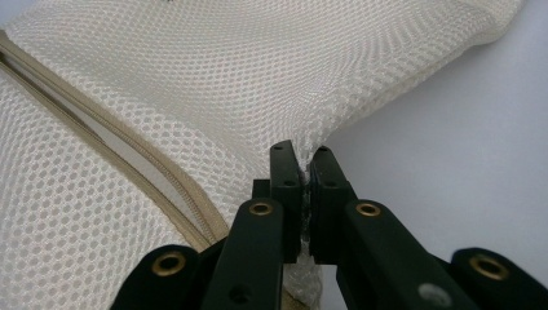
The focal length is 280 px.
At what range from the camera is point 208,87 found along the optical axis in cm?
16.9

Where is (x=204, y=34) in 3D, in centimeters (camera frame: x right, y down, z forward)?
(-4.8, -8.4, 19.5)

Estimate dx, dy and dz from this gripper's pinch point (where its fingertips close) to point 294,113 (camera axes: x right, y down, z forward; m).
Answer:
(0.001, -0.027, 0.028)

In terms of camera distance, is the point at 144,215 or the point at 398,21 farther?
the point at 398,21

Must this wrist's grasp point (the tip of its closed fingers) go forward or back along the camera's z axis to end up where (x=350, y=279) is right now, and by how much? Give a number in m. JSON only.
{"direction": "back", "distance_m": 0.046}

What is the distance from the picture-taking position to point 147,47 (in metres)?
0.18

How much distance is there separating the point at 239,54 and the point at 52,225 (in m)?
0.13

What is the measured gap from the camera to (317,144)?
0.10 meters

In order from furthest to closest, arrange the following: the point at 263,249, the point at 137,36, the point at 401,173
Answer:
1. the point at 137,36
2. the point at 401,173
3. the point at 263,249

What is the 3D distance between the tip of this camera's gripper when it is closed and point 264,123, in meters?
0.05

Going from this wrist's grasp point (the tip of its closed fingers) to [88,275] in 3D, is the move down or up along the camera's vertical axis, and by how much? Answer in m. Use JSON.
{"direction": "down", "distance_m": 0.038}

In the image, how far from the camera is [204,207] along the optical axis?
0.332 feet

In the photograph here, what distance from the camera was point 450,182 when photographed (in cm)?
14.0

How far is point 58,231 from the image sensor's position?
0.374 ft

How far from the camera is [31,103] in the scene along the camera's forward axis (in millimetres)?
158

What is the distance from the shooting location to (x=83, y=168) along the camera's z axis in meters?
0.13

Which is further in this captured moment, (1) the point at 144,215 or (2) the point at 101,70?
(2) the point at 101,70

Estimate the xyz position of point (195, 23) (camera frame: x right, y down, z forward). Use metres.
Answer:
(-0.056, -0.094, 0.201)

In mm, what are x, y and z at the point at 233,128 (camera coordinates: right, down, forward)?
(-22, -14, 151)

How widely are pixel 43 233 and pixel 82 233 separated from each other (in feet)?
0.06

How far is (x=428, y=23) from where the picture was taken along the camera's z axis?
150mm

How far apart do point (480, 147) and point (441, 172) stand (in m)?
0.03

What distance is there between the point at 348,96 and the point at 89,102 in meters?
0.12

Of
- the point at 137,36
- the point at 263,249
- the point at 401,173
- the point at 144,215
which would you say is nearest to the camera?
the point at 263,249

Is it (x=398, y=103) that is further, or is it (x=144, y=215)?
(x=398, y=103)

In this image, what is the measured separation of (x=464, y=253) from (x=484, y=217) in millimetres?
93

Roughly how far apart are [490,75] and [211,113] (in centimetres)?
17.4
